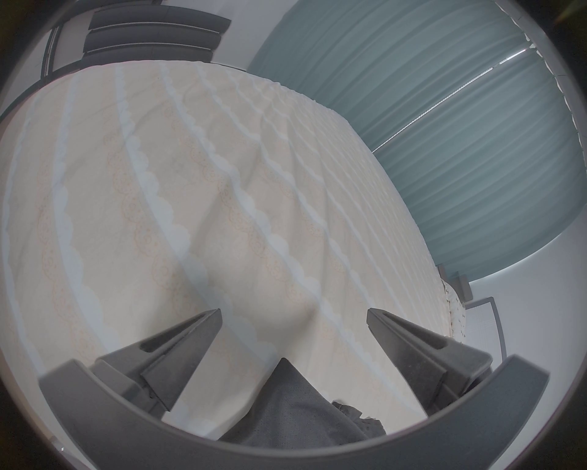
viewer distance to pixel (x=196, y=242) = 10.8 cm
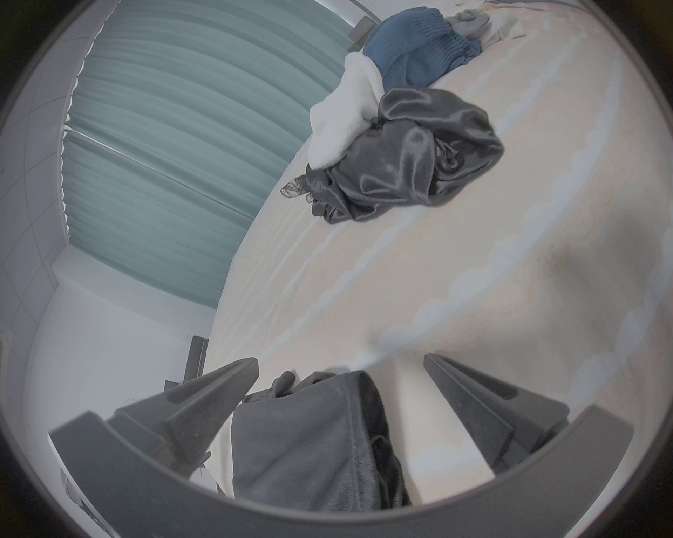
viewer distance to pixel (x=222, y=150) = 109.0 cm
